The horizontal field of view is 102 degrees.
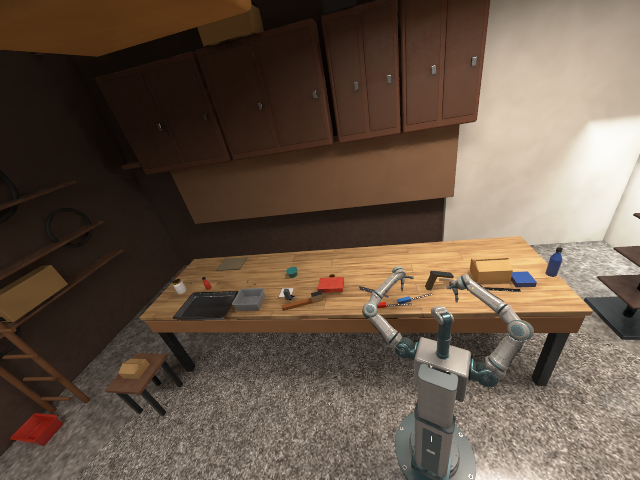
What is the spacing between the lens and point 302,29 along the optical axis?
2443mm

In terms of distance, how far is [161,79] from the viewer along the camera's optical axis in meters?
2.858

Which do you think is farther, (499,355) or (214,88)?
(214,88)

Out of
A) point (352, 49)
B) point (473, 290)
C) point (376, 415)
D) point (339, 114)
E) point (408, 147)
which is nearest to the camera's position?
point (473, 290)

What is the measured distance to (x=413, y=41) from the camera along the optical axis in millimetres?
2369

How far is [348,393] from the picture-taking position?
239.9cm

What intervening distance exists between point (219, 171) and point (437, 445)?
3.634 metres

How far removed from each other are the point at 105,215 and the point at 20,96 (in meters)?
1.482

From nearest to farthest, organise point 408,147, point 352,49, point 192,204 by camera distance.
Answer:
point 352,49 → point 408,147 → point 192,204

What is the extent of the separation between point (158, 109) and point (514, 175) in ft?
14.336

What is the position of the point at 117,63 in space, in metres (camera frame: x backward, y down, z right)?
(-3.288, -2.234, -2.563)

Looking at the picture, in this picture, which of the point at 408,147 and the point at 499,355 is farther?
the point at 408,147

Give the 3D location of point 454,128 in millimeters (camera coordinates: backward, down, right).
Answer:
(-2894, -1242, 1498)

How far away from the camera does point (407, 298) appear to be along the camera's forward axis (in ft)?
6.614

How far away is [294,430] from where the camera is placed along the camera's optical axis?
87.38 inches

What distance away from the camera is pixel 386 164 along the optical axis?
3.209 meters

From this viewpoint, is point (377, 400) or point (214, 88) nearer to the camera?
point (377, 400)

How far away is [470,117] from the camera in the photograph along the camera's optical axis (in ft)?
8.622

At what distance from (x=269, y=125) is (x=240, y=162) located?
77.0 cm

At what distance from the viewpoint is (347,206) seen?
358.4 cm

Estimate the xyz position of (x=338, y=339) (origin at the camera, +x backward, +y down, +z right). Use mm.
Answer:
(-2923, 1120, 208)

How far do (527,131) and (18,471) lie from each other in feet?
20.018

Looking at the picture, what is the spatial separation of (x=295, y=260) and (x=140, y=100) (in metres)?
2.592
